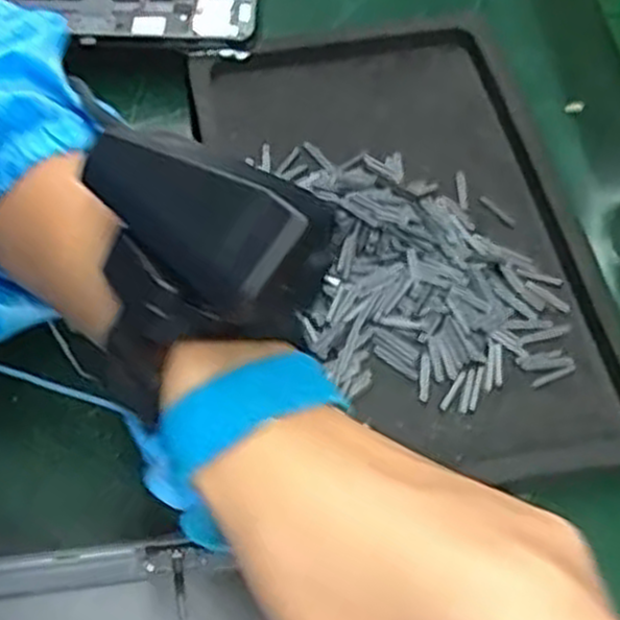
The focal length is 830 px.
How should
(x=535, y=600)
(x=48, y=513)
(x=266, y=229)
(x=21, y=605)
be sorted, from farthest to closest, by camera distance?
1. (x=48, y=513)
2. (x=21, y=605)
3. (x=266, y=229)
4. (x=535, y=600)

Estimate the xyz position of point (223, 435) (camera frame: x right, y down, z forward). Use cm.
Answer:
(-2.3, 3.3, 21.3)

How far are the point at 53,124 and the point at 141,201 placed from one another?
0.074 m

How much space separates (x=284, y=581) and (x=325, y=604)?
0.041 feet

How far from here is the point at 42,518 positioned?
32.3cm

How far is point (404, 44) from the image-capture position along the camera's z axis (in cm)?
44.9

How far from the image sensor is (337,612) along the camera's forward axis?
18.7 centimetres

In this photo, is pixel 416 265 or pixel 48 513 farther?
pixel 416 265

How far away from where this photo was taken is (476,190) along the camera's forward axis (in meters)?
0.406

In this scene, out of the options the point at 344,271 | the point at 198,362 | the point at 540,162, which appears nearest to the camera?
the point at 198,362

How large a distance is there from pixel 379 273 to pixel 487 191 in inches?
2.96

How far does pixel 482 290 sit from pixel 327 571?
0.674ft

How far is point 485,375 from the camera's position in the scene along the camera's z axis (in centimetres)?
35.5

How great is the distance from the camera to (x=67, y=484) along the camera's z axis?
0.329m

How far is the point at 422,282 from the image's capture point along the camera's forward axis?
36.9 cm

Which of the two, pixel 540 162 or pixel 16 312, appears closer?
pixel 16 312

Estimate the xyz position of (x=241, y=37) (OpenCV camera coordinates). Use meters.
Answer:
(-0.036, -0.139, 0.434)

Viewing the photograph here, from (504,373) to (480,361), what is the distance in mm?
11

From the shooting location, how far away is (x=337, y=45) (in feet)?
1.452

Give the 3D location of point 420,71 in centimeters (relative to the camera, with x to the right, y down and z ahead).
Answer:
(5.4, -12.0, 44.2)

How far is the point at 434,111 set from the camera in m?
0.431

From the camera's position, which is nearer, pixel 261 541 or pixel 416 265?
pixel 261 541

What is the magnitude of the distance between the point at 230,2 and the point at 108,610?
311 millimetres
